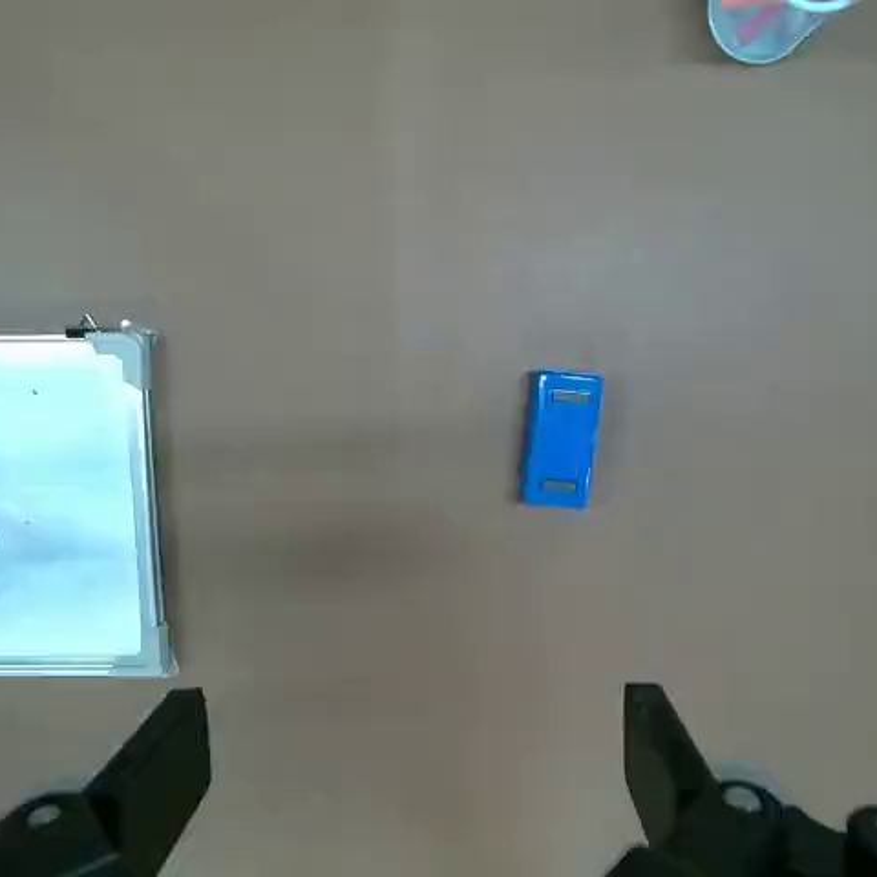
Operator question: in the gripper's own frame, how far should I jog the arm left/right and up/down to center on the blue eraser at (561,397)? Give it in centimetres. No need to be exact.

9 centimetres right; 4 centimetres up

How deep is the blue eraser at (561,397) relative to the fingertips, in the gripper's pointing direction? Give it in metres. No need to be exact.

around 0.41 metres

